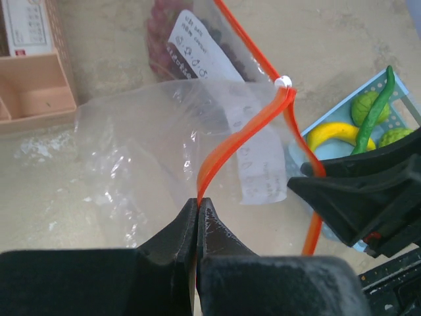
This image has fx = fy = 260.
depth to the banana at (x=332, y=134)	19 in.
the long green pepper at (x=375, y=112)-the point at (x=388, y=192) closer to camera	The point at (x=388, y=192).
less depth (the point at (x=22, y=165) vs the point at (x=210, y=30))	The point at (x=210, y=30).
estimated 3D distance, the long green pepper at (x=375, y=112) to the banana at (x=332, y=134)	3 in.
